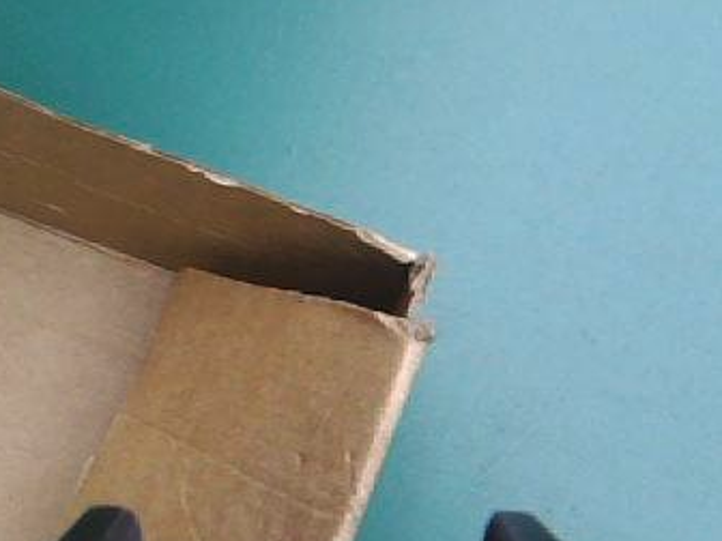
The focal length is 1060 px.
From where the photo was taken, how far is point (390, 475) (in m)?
0.325

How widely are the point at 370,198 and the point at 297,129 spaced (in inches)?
1.28

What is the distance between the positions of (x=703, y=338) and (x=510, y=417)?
0.209ft

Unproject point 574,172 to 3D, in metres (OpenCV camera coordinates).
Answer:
(0.067, -0.031, 0.341)

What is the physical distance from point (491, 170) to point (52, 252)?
141mm

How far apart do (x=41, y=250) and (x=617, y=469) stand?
19.0 centimetres

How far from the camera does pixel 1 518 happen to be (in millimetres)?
316

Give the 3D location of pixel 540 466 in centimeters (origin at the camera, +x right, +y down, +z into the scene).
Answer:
(5.5, 6.0, 32.6)

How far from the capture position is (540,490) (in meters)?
0.325

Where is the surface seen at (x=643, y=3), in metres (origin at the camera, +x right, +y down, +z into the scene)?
(0.090, -0.085, 0.350)

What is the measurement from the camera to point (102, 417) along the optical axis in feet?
1.058

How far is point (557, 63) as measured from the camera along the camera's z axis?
0.347 m

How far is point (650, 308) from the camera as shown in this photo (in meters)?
0.335

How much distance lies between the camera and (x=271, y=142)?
34.2 cm

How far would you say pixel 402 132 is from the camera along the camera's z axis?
343mm

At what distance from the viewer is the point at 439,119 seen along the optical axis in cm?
34.4

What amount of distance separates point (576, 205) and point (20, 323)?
17.8 centimetres
